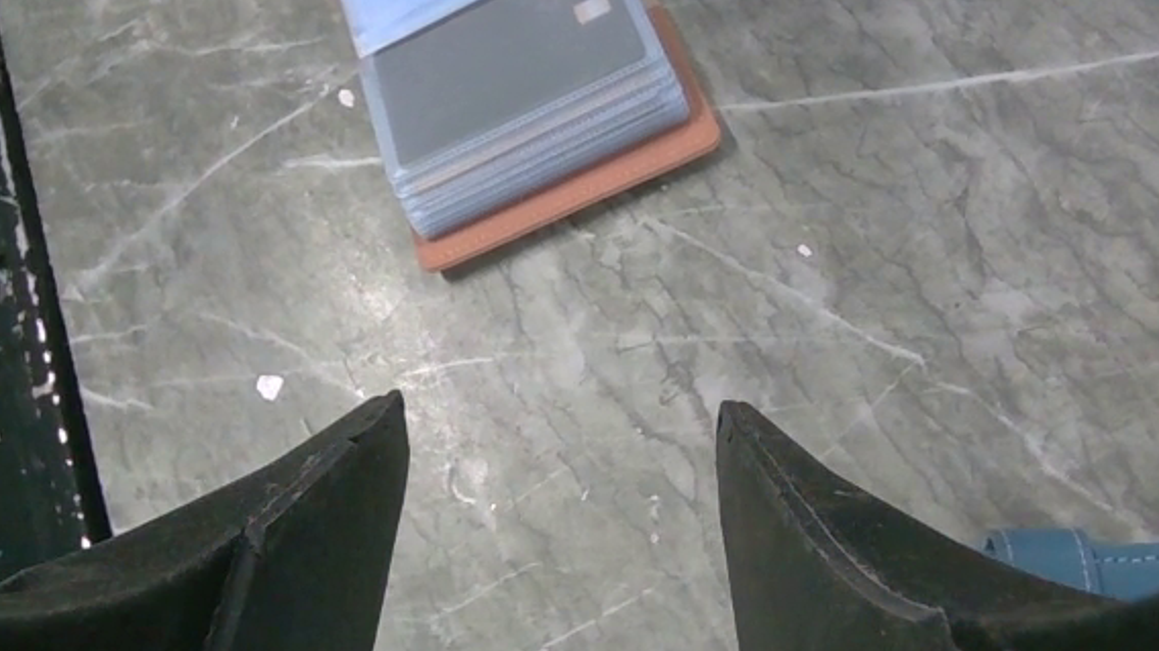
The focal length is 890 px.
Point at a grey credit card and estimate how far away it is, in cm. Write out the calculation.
Position in the image: (545, 35)
Opposite edges: (387, 118), (622, 0)
Size in the image = √((622 − 387)² + (118 − 0)²) = 263 px
Physical size ≈ 8.5 cm
Depth = focal length × physical size ÷ size in the image = 890 × 8.5 ÷ 263 = 28.8 cm
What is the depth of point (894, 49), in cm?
27.4
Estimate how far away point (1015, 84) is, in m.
0.263
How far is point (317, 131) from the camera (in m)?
0.320
